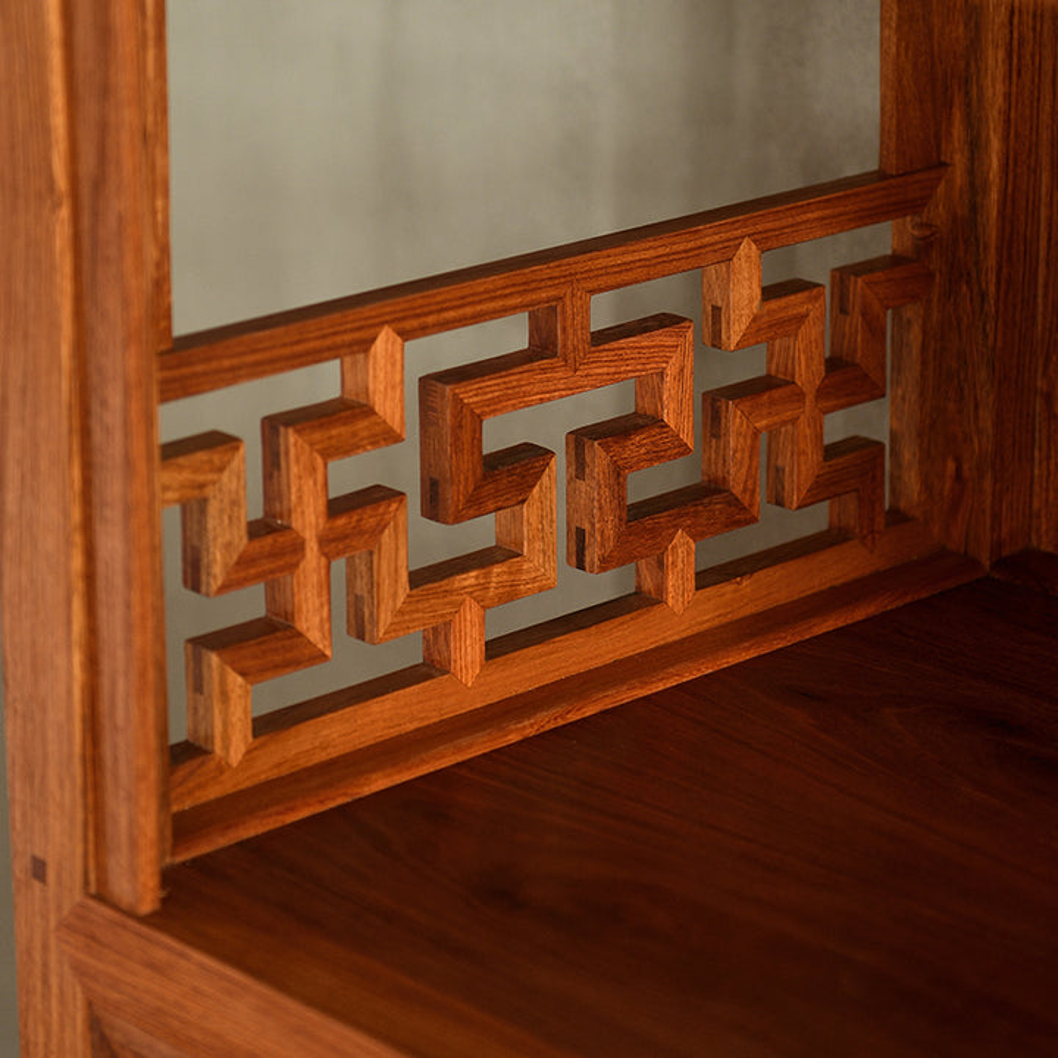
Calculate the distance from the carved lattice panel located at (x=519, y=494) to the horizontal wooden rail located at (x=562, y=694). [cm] Approx. 7.5 cm.
